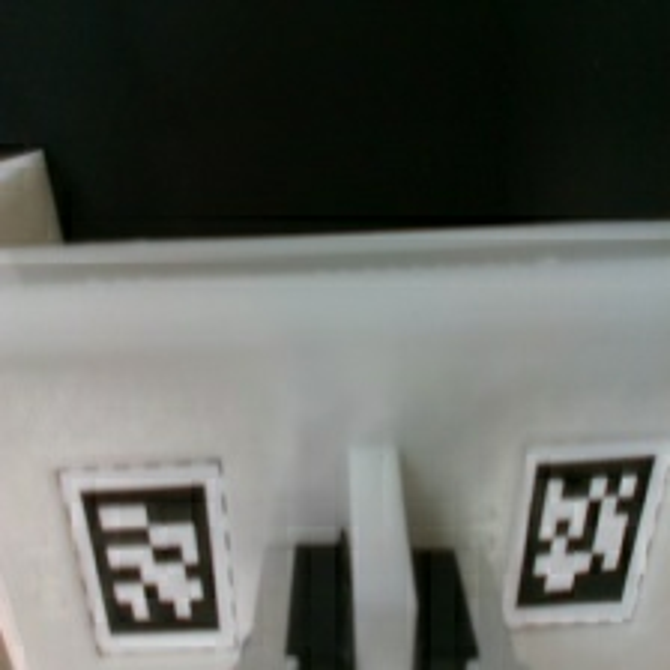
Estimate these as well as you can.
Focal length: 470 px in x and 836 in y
**depth of the surface at (x=219, y=387)
Give it in inches. Leave out the unit.**
2.8

**Tell me the distance between the camera and the surface at (x=198, y=527). Give it in inches. Leave out the unit.**
3.1

**2 inches — is the surface at (x=617, y=210) closer than that to the camera? Answer yes or no.**
no

**Please determine whether the surface at (x=501, y=345) is closer to the camera than the surface at (x=279, y=148). Answer yes or no.**
yes

